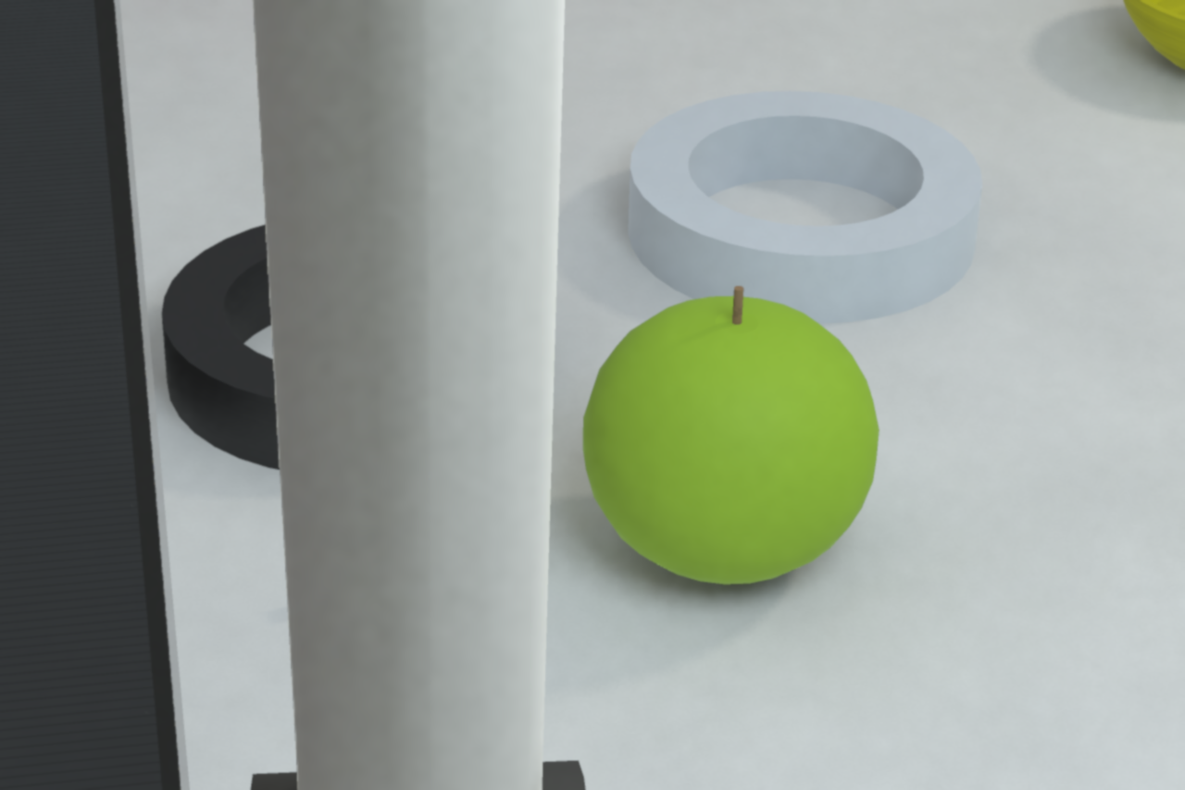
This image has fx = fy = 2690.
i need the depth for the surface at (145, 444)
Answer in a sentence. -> From the lens, the surface at (145, 444) is about 154.1 cm away.
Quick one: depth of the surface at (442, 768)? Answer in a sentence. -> The camera is separated from the surface at (442, 768) by 42.3 cm.
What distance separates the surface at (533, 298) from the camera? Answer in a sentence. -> Measured from the camera, the surface at (533, 298) is 37.4 cm away.
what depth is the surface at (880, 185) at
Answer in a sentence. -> Seen from the camera, the surface at (880, 185) lies at a depth of 89.9 cm.
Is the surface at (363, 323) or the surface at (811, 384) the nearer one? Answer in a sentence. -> In the comparison between the surface at (363, 323) and the surface at (811, 384), the closer to the camera is the surface at (363, 323).
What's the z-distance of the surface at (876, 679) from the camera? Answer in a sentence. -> By my estimate, the surface at (876, 679) is 68.5 cm from the camera.
